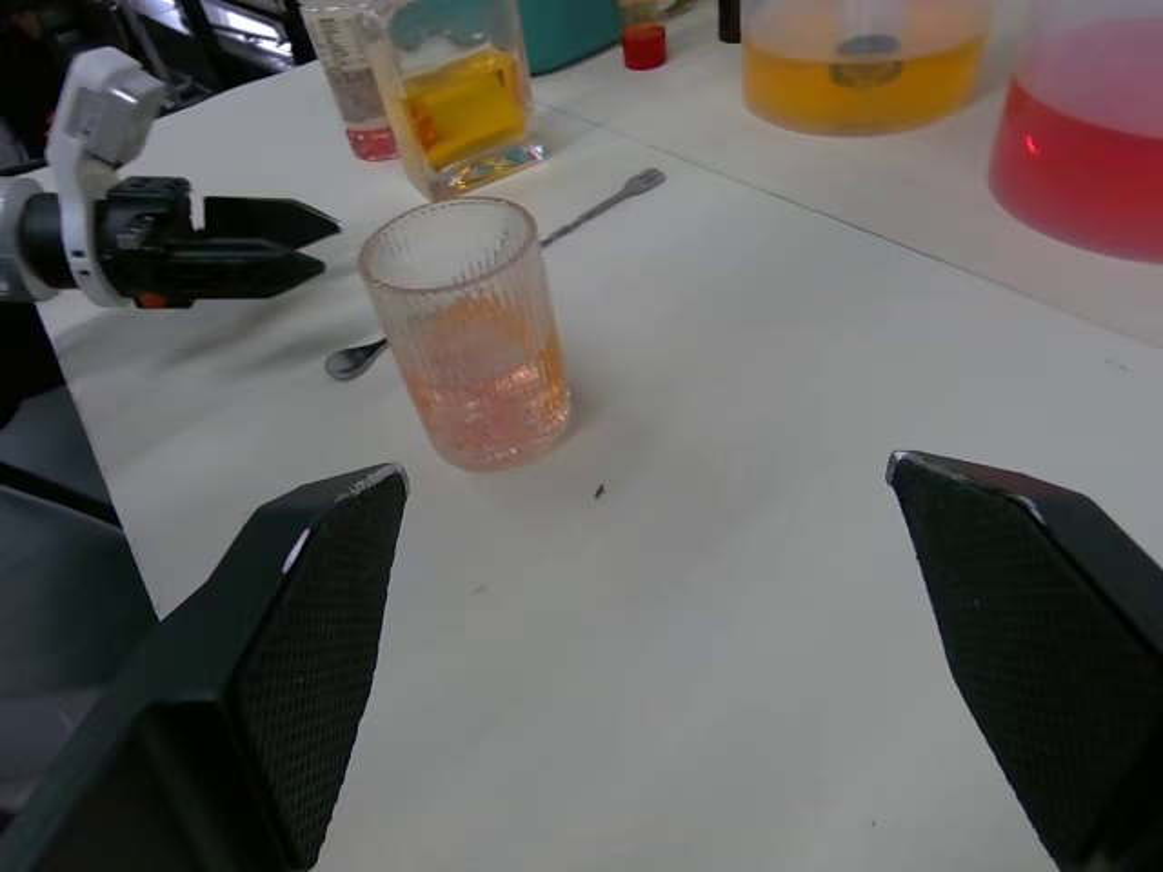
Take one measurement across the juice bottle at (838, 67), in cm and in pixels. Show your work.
True size ≈ 15.4 cm
Endpoints: (744, 67), (978, 67)
Size in pixels = 978 - 744 = 234 px
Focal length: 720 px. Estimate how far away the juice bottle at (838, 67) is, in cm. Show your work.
Distance from the camera = focal length * true size / size in pixels = 720 * 15.4 / 234 = 47.4 cm
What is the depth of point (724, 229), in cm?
41.3
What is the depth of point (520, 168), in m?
0.501
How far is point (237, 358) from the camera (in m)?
0.385
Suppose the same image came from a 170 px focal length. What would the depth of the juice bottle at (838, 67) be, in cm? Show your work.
Distance from the camera = focal length * true size / size in pixels = 170 * 15.4 / 234 = 11.2 cm
